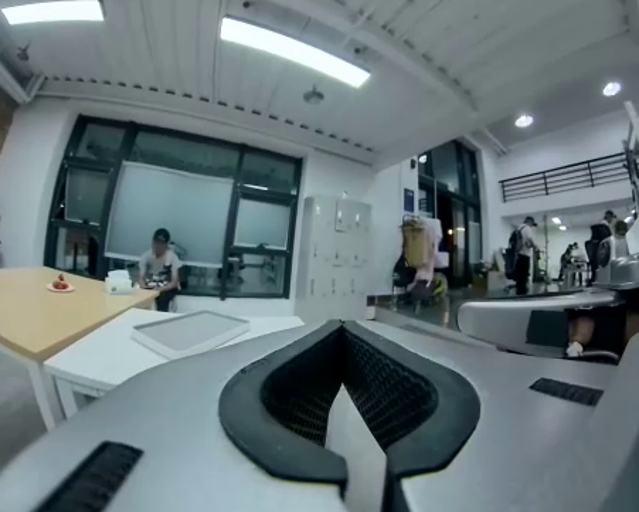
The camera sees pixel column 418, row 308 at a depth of 3.10 m.
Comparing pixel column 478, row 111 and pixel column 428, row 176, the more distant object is pixel column 428, row 176.
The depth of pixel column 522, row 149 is 4.73 m.
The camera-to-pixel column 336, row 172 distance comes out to 3.08 m.
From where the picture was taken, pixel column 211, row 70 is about 1.62 m away.
